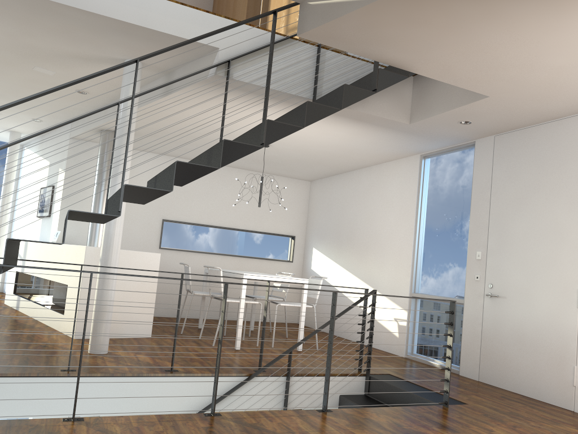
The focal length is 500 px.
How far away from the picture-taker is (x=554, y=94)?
3488 millimetres

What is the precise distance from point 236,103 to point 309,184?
11.7 ft

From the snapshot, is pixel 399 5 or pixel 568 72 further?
pixel 568 72

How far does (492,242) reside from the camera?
4.41 meters

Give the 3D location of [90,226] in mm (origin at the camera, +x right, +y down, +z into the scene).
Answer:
(-2260, -43, 5701)

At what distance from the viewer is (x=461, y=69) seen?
10.6 ft

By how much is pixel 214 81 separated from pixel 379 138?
6.44 ft

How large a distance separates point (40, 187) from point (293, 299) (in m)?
3.99

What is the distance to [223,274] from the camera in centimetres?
534

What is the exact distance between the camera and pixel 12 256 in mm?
2750

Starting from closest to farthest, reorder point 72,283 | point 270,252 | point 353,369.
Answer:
point 353,369, point 72,283, point 270,252

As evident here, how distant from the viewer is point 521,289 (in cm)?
408

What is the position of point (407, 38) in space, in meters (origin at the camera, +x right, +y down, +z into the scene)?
(0.68, -1.11, 2.89)

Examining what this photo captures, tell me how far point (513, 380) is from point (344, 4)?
3165 mm

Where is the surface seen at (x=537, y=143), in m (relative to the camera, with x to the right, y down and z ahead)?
(2.04, -0.71, 4.12)

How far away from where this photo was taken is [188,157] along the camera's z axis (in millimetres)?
6902

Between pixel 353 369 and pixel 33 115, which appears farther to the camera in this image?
pixel 33 115

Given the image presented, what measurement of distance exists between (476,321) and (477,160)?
1484mm

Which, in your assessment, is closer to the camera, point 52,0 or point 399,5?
point 399,5

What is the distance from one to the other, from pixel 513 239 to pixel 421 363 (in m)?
1.60

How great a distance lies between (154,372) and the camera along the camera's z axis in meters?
3.52

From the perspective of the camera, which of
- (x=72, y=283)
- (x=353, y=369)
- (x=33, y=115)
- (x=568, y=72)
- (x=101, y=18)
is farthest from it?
(x=33, y=115)

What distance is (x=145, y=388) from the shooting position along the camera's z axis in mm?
3454
